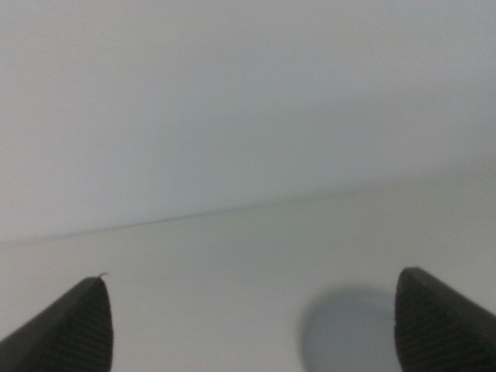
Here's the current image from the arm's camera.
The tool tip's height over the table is 41.1 cm.
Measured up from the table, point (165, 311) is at 0.0 cm.
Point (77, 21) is 31.3 cm above the table.
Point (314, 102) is 17.4 cm above the table.
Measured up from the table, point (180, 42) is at 28.0 cm.
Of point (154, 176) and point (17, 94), point (154, 176) is lower.
